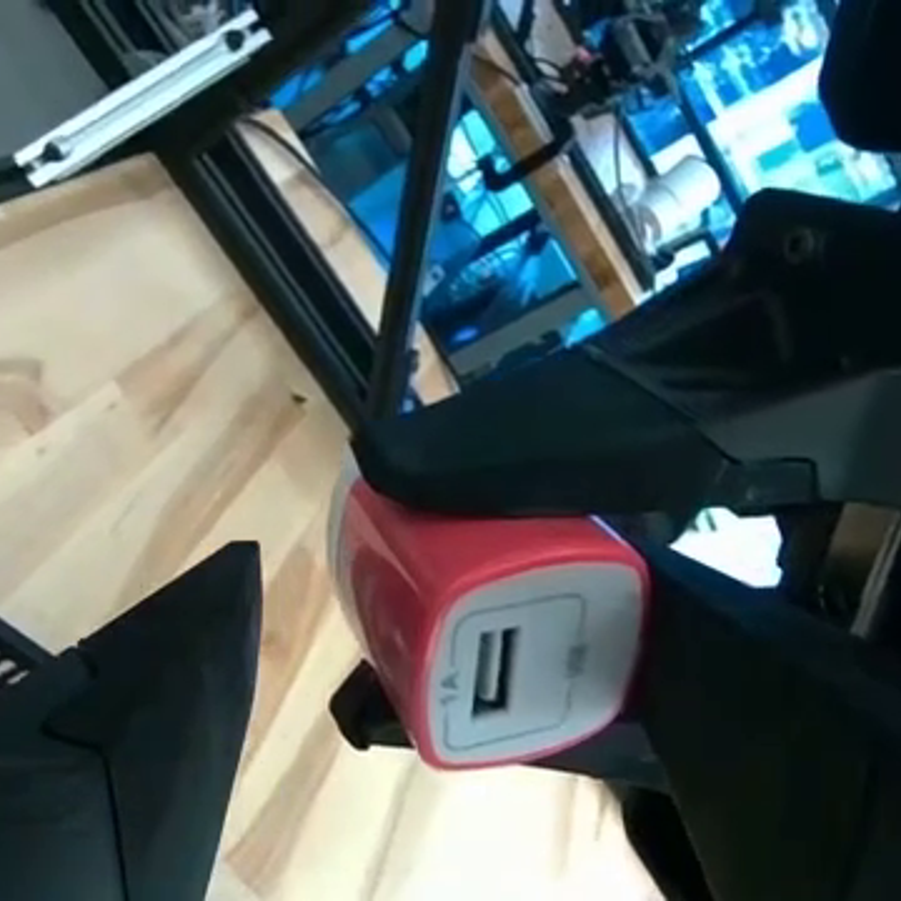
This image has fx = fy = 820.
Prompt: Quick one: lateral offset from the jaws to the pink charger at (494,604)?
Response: 0.2 cm to the right

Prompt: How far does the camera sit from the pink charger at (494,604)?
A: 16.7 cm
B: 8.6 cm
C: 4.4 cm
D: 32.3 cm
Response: B

